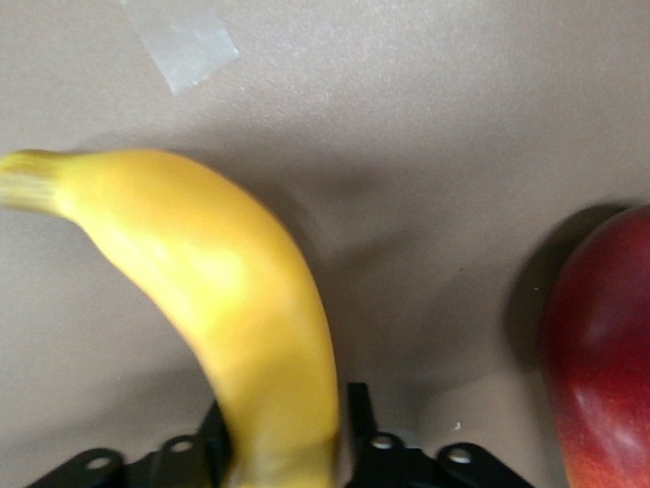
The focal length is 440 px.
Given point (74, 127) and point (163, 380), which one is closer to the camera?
point (74, 127)

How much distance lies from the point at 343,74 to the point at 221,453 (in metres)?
0.119

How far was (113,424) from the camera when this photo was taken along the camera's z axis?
16.4cm

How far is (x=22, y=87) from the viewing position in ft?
0.430

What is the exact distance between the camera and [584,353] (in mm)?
121

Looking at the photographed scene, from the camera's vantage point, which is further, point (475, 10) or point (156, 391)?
point (156, 391)

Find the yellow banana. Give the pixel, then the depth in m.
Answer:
(218, 282), 0.113 m

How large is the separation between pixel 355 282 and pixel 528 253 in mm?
61

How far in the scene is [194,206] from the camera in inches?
4.48

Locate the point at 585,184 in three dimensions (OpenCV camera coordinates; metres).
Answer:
(0.088, -0.020, 0.147)

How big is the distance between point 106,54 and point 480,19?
0.113 meters

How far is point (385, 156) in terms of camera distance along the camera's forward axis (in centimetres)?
14.2

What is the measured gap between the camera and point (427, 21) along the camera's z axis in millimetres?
132

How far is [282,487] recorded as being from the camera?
13.2 cm

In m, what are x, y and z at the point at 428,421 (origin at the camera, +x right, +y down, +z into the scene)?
(0.040, 0.068, 0.170)

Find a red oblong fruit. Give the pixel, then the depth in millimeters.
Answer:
(621,363), 113 millimeters

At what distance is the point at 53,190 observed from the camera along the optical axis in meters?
0.118

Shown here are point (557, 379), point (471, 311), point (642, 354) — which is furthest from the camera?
point (471, 311)

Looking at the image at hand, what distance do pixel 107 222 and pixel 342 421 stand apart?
10.8 cm
